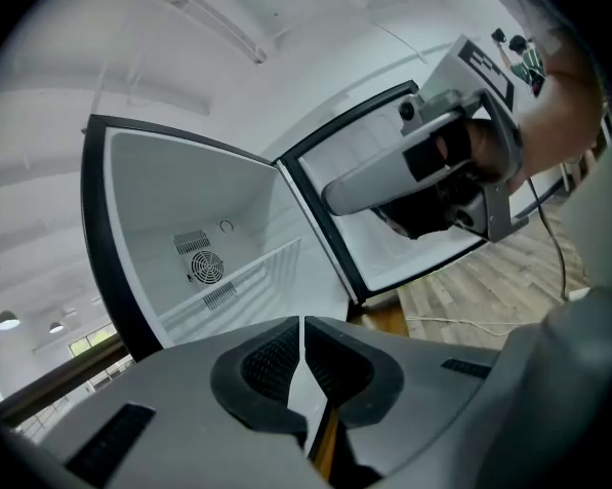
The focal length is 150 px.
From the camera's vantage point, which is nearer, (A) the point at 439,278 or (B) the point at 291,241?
(B) the point at 291,241

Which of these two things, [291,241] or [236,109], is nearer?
[291,241]

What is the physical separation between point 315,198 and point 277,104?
2.444m

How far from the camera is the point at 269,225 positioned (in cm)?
46.6

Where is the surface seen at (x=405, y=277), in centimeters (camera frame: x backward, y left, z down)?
(-33.1, -23.6, 7.8)

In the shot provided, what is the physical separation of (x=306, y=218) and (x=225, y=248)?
25.7 cm

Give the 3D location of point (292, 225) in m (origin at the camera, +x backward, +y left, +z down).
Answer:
(-0.439, 0.038, -0.056)

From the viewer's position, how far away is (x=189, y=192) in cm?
26.2

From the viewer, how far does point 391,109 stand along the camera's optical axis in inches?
12.23

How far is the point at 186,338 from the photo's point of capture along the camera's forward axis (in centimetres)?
24.2

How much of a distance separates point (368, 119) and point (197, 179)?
441mm

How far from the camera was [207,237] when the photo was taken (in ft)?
1.316

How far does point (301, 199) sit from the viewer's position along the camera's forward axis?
16.28 inches

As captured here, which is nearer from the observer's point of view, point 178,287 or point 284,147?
point 178,287

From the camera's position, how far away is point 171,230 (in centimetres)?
31.1

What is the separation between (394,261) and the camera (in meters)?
0.367

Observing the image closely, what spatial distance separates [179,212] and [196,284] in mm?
175

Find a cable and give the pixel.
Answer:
[463,321]
